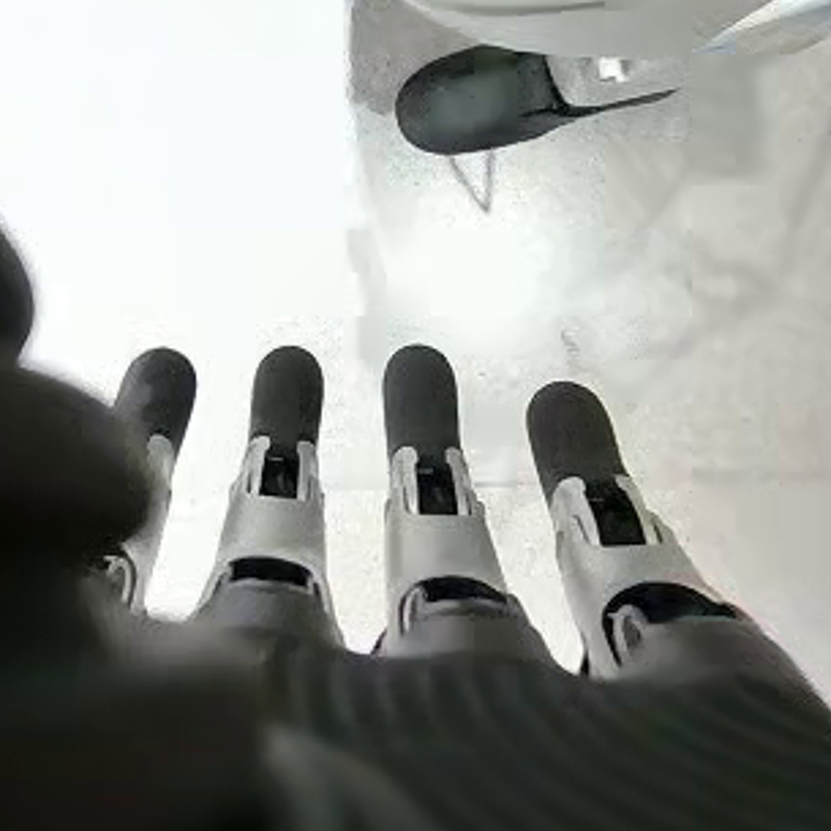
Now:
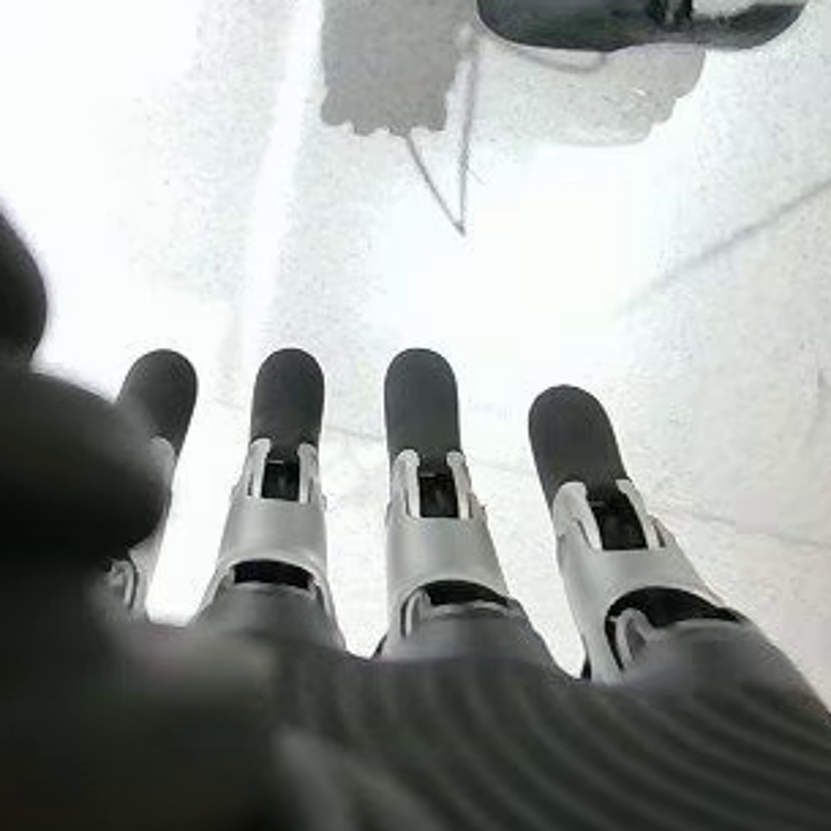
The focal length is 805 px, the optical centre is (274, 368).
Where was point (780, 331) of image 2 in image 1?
[511, 348]
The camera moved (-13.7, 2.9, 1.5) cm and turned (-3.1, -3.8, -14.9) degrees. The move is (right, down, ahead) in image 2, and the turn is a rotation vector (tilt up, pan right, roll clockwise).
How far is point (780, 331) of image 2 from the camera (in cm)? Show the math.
In image 1: (511, 348)
Lens distortion: small
Corrected for the turn = (511, 348) rotated by (3.1, 3.8, 14.9) degrees = (573, 374)
Parallax in x = 573 - 780 = -207 px
Pixels from centre = 573 - 274 = 299 px
Depth = (focal length * move right - pixels from centre * move ahead) / parallax = (805 * (-13.7) - 299 * 1.5) / (-207) = (-11028.5 - 448.5) / (-207) = -11477 / (-207) = 55.4 cm
